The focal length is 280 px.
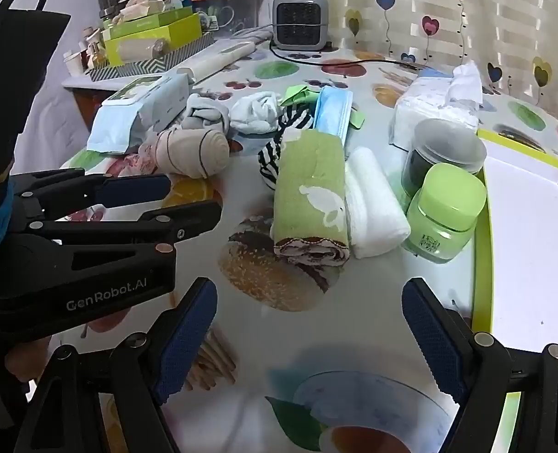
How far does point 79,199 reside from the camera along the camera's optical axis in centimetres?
14.1

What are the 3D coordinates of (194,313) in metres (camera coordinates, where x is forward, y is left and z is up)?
(0.093, 0.030, -0.030)

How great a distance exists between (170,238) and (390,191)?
162mm

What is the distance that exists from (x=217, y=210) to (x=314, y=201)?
0.068m

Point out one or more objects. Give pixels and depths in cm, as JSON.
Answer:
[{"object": "dark jar", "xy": [442, 153], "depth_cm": 19.0}, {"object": "green-lidded jar", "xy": [447, 208], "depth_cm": 15.7}, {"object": "white rolled towel", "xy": [373, 208], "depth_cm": 20.4}, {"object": "tissue pack", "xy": [433, 106], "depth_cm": 22.7}]

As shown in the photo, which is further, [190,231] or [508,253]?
[508,253]

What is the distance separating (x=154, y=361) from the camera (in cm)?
7.0

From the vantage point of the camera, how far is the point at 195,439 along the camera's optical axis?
0.134 m

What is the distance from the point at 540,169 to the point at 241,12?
849mm

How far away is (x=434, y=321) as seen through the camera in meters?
0.078

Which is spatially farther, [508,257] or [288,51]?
[288,51]

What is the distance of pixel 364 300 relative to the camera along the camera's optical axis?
186 mm

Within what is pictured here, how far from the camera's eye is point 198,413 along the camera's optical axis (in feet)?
0.474

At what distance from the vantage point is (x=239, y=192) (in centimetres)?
26.1

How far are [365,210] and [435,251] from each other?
0.063 meters

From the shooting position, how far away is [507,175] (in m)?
0.245

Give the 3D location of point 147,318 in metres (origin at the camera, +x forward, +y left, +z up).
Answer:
(0.188, 0.100, -0.069)

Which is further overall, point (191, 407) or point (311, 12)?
point (311, 12)
